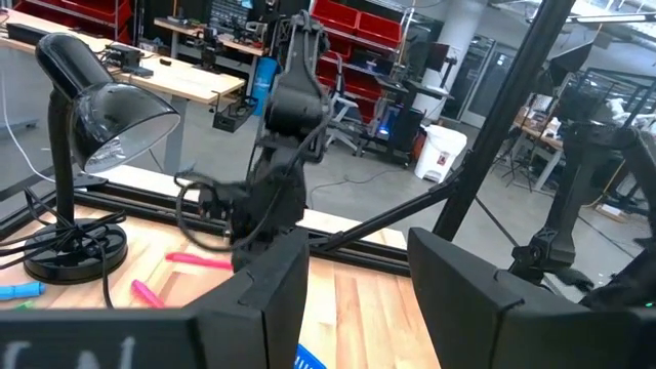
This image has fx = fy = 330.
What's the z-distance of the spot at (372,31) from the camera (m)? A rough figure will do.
4.45 meters

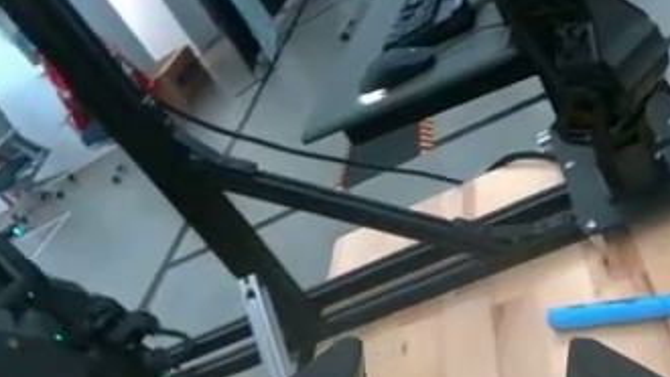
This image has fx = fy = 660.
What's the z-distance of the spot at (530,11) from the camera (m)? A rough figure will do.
0.53 meters

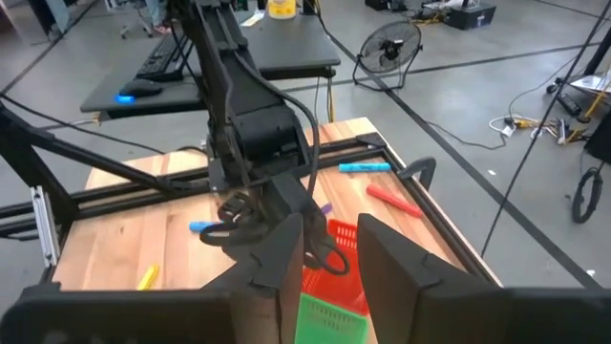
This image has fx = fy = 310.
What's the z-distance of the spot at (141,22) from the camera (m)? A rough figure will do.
4.50 meters

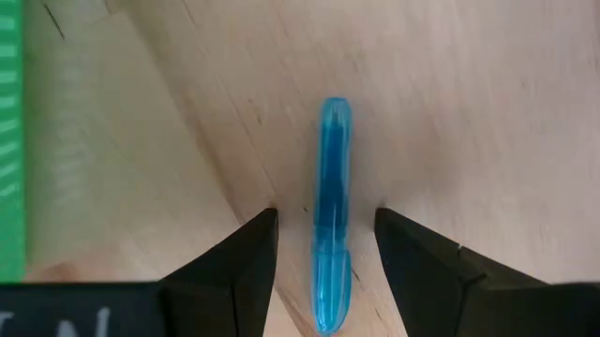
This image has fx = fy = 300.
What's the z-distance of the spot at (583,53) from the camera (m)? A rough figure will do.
0.09 meters

